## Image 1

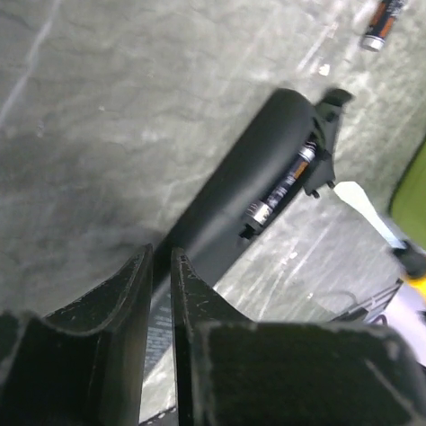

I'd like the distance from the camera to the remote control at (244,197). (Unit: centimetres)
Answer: The distance from the camera to the remote control at (244,197) is 15.8 centimetres.
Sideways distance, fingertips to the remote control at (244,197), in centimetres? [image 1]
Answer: For the fingers to line up with the remote control at (244,197), the hand should shift 3.7 centimetres to the right.
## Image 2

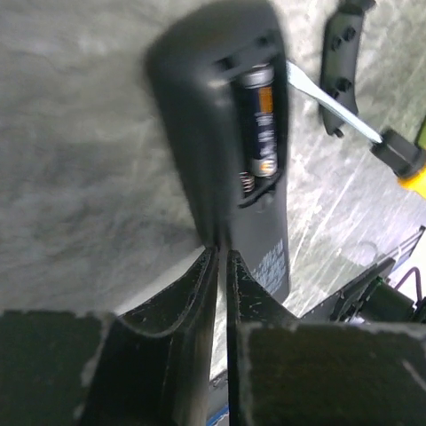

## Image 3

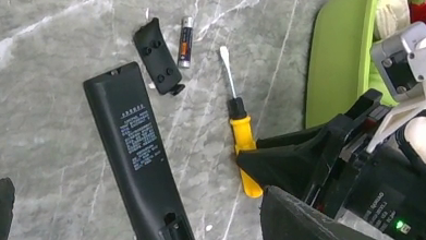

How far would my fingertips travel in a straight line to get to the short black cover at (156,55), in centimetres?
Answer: The gap from the gripper tips to the short black cover at (156,55) is around 20.9 centimetres.
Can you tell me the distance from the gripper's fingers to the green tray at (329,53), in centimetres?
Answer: The green tray at (329,53) is located 37.8 centimetres from the end effector's fingertips.
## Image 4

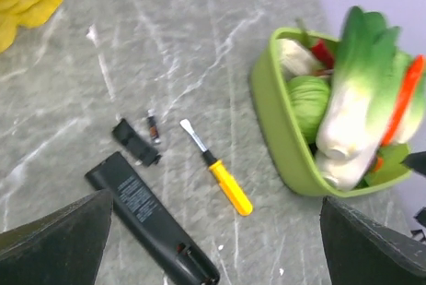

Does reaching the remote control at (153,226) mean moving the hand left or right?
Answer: From the hand's current position, the remote control at (153,226) is to the left.
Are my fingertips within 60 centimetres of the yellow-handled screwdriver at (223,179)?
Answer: yes
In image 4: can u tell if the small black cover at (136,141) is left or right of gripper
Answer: The small black cover at (136,141) lies to the gripper's left.
